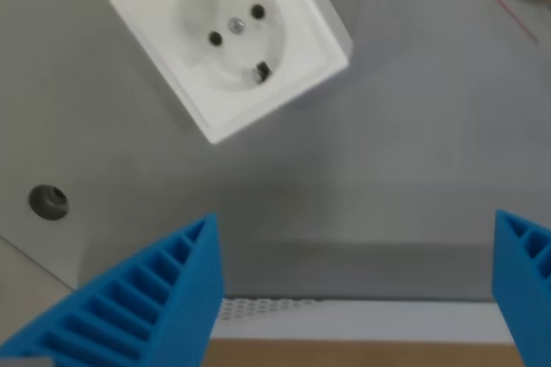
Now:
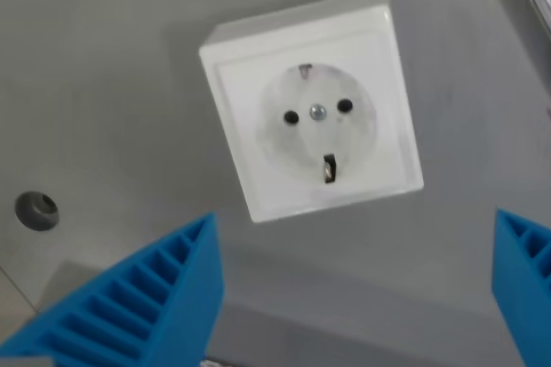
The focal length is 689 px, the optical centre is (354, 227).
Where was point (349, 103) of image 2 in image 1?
[260, 8]
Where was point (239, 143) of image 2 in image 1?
[171, 72]
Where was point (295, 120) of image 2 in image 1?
[219, 40]
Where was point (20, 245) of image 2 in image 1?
[44, 239]
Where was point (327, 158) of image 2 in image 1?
[259, 66]
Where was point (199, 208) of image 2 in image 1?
[181, 159]
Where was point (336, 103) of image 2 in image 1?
[249, 11]
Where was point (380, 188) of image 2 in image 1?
[307, 74]
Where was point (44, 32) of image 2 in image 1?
out of view
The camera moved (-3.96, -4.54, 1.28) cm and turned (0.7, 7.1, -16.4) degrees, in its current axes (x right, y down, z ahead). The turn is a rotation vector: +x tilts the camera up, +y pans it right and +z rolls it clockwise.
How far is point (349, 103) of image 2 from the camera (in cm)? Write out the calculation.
In image 1: (260, 8)
Lens distortion: small
With the camera's turn undone = (260, 8) rotated by (-0.7, -7.1, 16.4) degrees = (239, -17)
Parallax in y = -17 − 103 = -120 px
Pixels from centre = -17 − 227 = -244 px
Depth = (focal length × move down − pixels from centre × move ahead) ÷ parallax = (689 × (-4.54) − (-244) × 1.28) ÷ (-120) = (-3128.06 − (-312.32)) ÷ (-120) = -2815.74 ÷ (-120) = 23.5 cm
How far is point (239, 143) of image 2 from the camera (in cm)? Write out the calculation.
In image 1: (171, 72)
Lens distortion: small
With the camera's turn undone = (171, 72) rotated by (-0.7, -7.1, 16.4) degrees = (131, 16)
Parallax in y = 16 − 143 = -127 px
Pixels from centre = 16 − 227 = -211 px
Depth = (focal length × move down − pixels from centre × move ahead) ÷ parallax = (689 × (-4.54) − (-211) × 1.28) ÷ (-127) = (-3128.06 − (-270.08)) ÷ (-127) = -2857.98 ÷ (-127) = 22.5 cm
